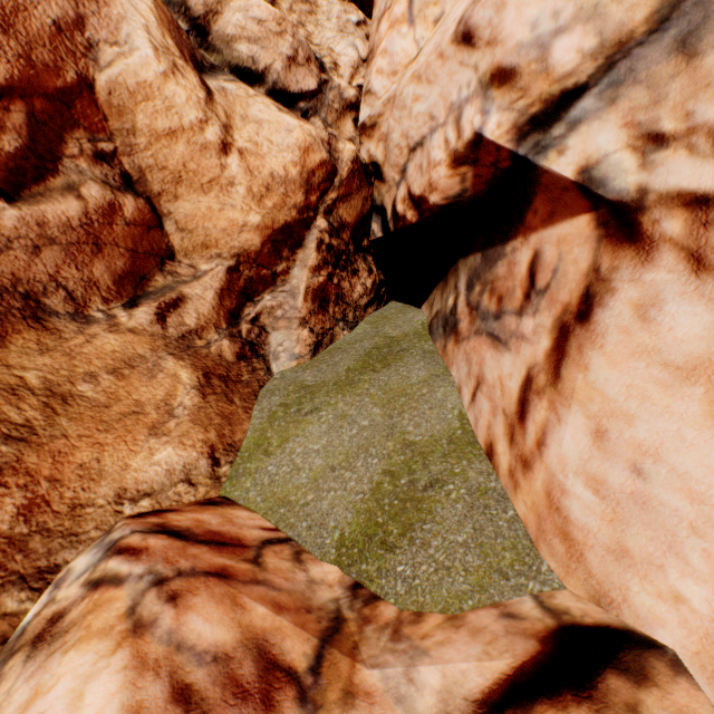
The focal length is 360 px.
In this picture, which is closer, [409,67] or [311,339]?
[409,67]

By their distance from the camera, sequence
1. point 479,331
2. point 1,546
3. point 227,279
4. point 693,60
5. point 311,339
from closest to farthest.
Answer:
point 693,60
point 1,546
point 479,331
point 227,279
point 311,339

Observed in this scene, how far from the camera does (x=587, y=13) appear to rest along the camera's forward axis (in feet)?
13.6

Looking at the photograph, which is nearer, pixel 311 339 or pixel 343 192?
pixel 343 192

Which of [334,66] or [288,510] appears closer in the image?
[288,510]

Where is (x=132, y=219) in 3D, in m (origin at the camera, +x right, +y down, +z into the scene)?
(-3.99, -2.44, 6.33)

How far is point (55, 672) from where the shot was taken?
11.4 ft

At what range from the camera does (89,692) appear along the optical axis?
10.8 feet

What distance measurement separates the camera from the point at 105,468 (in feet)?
17.7

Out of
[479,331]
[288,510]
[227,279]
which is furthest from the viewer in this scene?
[227,279]

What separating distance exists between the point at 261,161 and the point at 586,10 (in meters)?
5.25

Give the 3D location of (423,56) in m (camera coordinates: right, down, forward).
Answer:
(1.23, -5.56, 6.61)

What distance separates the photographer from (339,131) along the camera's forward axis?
8.88 meters

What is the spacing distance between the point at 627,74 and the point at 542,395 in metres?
3.78

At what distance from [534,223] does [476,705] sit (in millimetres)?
5965

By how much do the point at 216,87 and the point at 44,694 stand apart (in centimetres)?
853

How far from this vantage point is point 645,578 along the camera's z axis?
346 centimetres

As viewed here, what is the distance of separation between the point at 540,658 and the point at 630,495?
181 cm

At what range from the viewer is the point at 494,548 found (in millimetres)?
4824

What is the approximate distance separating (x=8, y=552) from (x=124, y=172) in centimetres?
574

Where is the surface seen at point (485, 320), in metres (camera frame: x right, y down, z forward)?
(2.43, -0.68, 6.74)

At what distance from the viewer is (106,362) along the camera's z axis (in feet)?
19.6

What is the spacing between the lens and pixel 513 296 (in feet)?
19.3
